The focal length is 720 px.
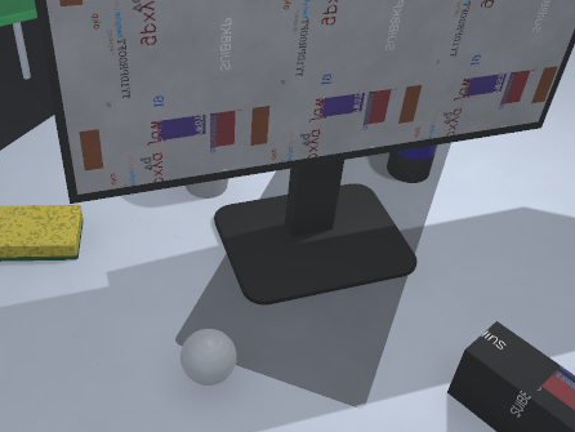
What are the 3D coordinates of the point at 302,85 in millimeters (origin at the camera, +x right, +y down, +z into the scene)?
(15, -130, 725)

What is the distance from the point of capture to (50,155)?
0.98 meters

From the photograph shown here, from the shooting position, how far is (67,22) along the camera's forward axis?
1.963ft

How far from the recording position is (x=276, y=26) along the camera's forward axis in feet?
2.20

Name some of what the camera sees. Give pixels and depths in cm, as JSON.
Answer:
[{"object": "sponge", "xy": [31, 232], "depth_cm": 82.9}, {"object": "box", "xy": [527, 397], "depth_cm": 66.2}, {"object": "ball", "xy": [208, 357], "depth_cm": 68.9}, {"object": "monitor", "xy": [298, 72], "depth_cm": 71.3}]

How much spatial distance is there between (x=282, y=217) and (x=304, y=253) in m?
0.07

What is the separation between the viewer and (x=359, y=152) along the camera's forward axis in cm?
81.4

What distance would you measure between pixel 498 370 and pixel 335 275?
0.750ft

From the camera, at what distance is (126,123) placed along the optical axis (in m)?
0.68

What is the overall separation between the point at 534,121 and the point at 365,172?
0.763ft

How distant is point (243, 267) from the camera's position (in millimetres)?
838

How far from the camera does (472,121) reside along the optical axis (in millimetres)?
842

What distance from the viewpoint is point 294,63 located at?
0.70 m

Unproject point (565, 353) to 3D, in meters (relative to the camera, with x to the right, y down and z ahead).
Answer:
(0.304, 0.151, 0.796)
